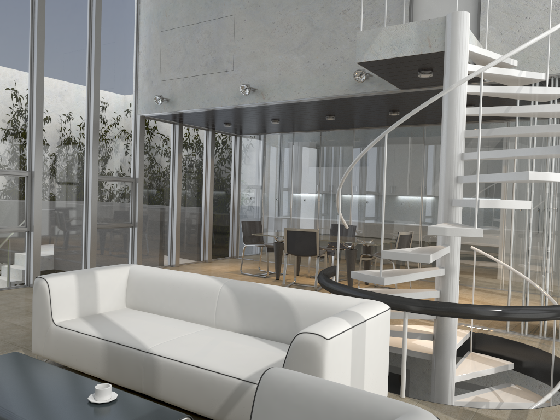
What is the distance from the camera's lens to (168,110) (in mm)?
7870

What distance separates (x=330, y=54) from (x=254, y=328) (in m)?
4.09

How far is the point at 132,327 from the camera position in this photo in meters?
3.53

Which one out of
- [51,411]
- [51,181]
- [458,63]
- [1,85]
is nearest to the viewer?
[51,411]

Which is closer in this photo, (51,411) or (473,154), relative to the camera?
(51,411)

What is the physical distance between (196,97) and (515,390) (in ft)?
18.9

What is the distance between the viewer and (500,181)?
11.8 ft

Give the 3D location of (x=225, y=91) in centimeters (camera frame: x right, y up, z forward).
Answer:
(-82, 177, 722)

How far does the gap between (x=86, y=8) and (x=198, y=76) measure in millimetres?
1987

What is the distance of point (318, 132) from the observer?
373 inches

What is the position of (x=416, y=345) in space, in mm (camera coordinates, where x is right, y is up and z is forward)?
(1307, -1291, 4626)

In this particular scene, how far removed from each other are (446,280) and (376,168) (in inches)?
190

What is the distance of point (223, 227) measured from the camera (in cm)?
1039

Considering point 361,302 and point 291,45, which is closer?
point 361,302

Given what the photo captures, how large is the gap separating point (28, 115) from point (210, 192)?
3825 mm

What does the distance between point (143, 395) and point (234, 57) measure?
5199 millimetres

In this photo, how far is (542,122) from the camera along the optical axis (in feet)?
17.3

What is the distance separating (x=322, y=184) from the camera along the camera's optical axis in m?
9.43

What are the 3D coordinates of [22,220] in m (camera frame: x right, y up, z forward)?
(-3.58, -0.14, 6.74)

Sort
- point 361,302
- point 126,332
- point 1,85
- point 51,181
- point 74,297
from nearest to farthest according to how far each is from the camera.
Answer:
1. point 361,302
2. point 126,332
3. point 74,297
4. point 1,85
5. point 51,181

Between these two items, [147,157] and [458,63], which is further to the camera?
[147,157]

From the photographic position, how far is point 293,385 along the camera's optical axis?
1766 millimetres

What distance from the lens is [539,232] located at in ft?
17.6
